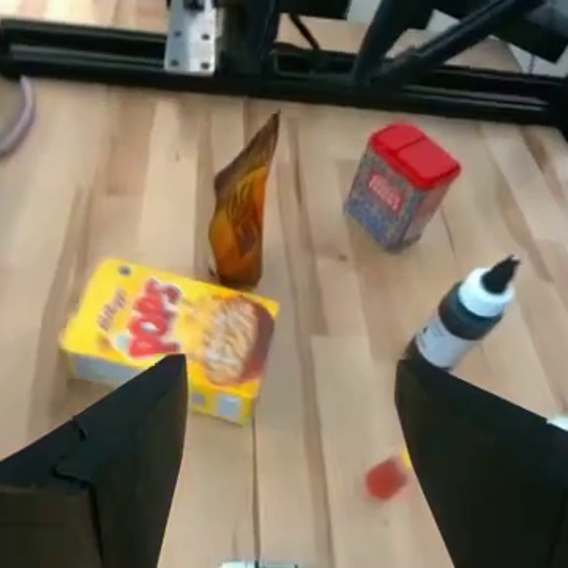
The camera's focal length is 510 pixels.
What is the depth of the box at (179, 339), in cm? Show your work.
Actual size ≈ 12.0 cm
Opposite edges: (77, 310), (264, 364)
Size in pixels = √((264 - 77)² + (364 - 310)²) = 195 px
Distance = focal length × actual size / size in pixels = 510 × 12.0 / 195 = 31.4 cm
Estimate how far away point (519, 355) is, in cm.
39.0
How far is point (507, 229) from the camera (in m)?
0.469
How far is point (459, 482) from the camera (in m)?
0.081
